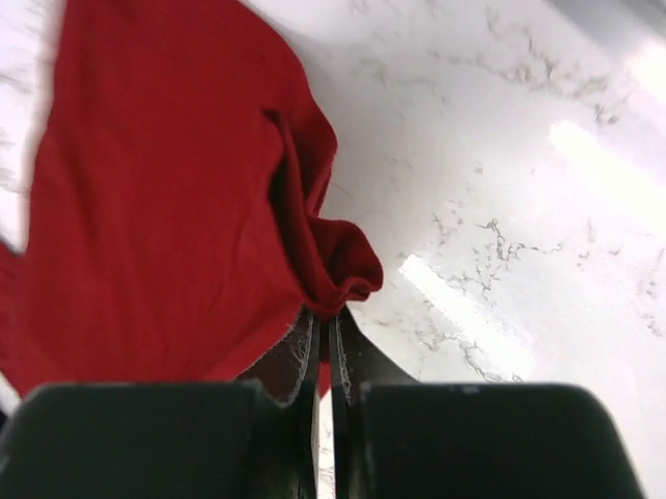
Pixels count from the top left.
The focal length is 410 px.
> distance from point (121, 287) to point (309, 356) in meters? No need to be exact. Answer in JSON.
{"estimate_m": 0.31}
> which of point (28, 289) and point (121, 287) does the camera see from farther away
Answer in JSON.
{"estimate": "point (28, 289)"}
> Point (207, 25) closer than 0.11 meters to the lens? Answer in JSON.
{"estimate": false}
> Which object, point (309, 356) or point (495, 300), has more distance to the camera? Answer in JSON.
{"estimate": "point (495, 300)"}
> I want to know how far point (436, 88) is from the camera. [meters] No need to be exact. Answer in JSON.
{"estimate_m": 0.21}
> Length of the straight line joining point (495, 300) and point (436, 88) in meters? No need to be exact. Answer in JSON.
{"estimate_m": 0.12}
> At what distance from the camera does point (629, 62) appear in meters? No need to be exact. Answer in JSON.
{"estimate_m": 0.17}
